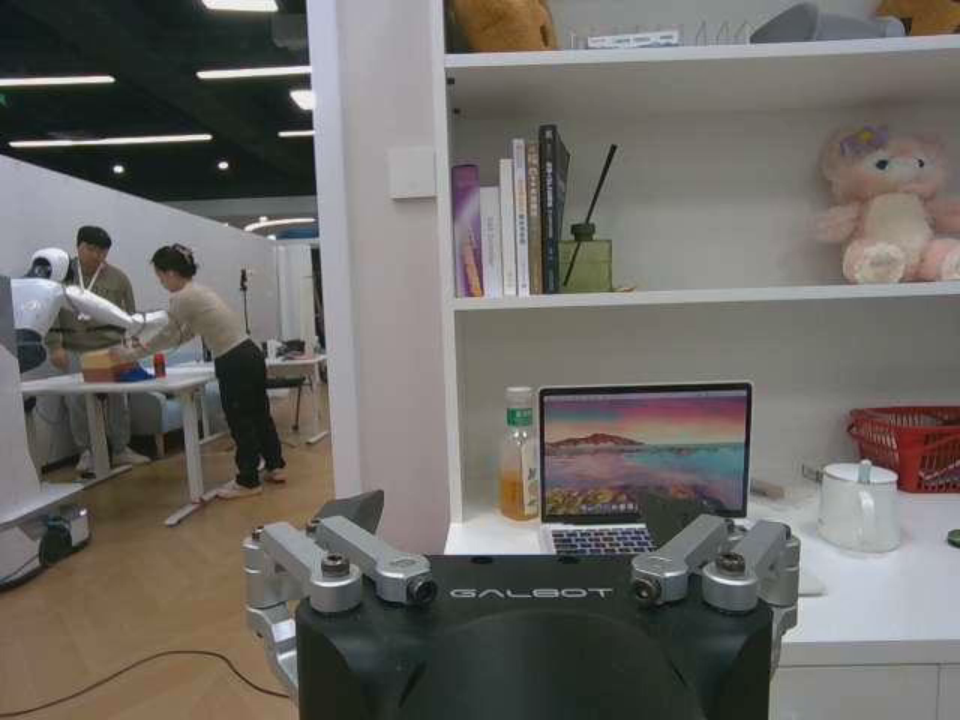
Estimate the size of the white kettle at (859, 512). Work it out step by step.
Physical span ≈ 11.2 cm
Edges: (859, 464), (859, 549)
Span in the image = 549 − 464 = 85 px
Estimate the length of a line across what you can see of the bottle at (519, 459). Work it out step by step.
Physical span ≈ 20.2 cm
Edges: (519, 387), (519, 519)
Span in the image = 519 − 387 = 132 px
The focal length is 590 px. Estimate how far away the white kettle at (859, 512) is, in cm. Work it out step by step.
Depth = focal length × physical span / span in the image = 590 × 11.2 / 85 = 77.7 cm
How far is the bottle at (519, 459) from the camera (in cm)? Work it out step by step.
Depth = focal length × physical span / span in the image = 590 × 20.2 / 132 = 90.3 cm
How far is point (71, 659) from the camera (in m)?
1.858
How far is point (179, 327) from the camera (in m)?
3.115
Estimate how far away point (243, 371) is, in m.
3.279
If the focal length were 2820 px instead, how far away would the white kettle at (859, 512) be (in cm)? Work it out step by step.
Depth = focal length × physical span / span in the image = 2820 × 11.2 / 85 = 371.6 cm
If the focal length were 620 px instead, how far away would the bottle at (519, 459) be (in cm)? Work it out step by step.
Depth = focal length × physical span / span in the image = 620 × 20.2 / 132 = 94.9 cm
